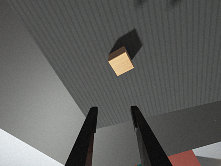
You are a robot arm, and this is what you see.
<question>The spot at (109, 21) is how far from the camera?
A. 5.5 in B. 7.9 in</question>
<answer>B</answer>
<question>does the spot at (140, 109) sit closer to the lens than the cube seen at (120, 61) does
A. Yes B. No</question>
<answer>B</answer>
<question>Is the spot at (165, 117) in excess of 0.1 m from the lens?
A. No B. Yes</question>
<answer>B</answer>
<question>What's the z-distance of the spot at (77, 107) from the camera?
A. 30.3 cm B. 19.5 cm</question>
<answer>A</answer>
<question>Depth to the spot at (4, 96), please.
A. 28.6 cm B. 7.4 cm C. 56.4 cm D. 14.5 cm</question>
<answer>A</answer>
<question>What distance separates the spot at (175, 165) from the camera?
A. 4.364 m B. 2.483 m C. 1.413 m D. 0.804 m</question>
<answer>C</answer>
